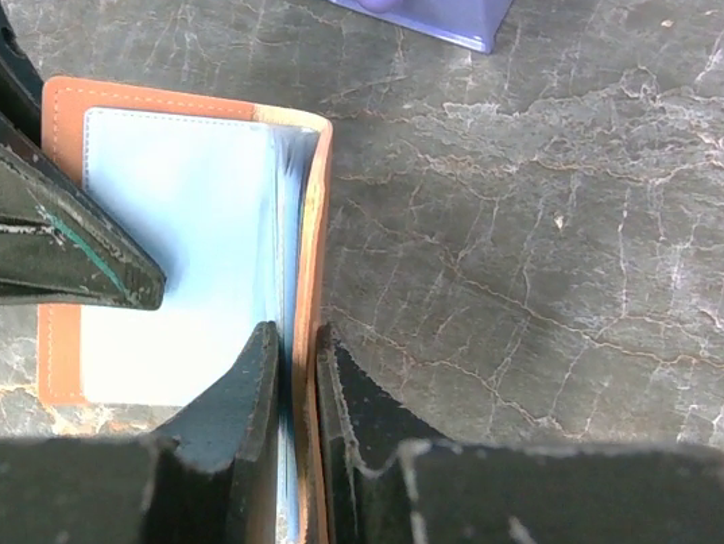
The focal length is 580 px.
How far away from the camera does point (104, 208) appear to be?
15.4 cm

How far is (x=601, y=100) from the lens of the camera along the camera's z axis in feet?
0.684

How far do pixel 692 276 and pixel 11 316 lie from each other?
0.294 m

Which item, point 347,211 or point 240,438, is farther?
point 347,211

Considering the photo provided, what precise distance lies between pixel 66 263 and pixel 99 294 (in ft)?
0.039

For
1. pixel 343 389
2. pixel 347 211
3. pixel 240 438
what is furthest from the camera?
pixel 347 211

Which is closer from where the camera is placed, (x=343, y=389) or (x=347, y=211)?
(x=343, y=389)

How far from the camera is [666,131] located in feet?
0.660

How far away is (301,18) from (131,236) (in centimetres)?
14.2

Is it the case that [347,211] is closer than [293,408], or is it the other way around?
[293,408]

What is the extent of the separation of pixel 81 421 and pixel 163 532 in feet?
0.821

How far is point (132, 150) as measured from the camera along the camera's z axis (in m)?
0.154

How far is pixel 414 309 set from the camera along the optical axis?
0.218 m

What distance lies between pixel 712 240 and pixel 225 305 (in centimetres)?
15.3

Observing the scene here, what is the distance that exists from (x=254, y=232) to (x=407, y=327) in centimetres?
8.3

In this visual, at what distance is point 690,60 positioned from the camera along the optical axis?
20.2 cm

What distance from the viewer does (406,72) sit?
0.232m

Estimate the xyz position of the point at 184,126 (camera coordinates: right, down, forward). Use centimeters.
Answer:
(-4.9, -4.0, 15.4)

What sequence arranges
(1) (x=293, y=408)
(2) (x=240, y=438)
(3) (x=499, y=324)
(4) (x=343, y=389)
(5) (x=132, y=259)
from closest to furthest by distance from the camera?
(2) (x=240, y=438) < (4) (x=343, y=389) < (1) (x=293, y=408) < (5) (x=132, y=259) < (3) (x=499, y=324)

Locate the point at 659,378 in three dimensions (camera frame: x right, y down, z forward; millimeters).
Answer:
(93, 34, 192)

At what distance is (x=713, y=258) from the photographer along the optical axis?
19.2 centimetres

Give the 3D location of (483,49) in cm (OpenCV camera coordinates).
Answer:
(4.4, -8.3, 22.0)

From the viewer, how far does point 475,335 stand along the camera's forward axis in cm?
21.0
